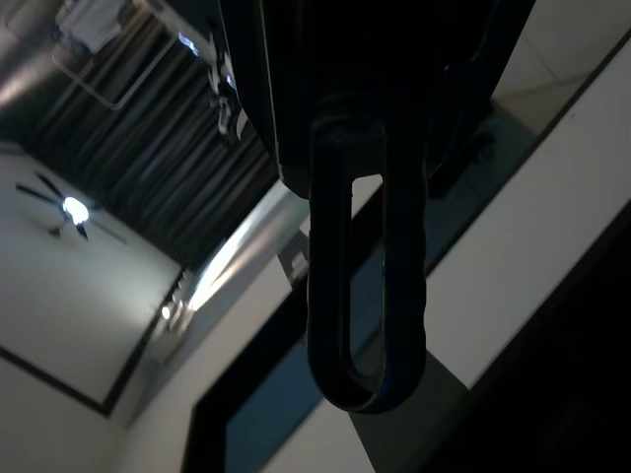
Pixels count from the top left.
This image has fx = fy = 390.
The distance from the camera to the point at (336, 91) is 6.3 cm.
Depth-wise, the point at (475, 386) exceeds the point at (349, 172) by 52.6 cm.
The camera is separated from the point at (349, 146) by 6.6 cm.
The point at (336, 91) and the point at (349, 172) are 1.4 cm apart.
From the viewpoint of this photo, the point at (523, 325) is 59.8 cm away.
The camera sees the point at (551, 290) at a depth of 59.7 cm.
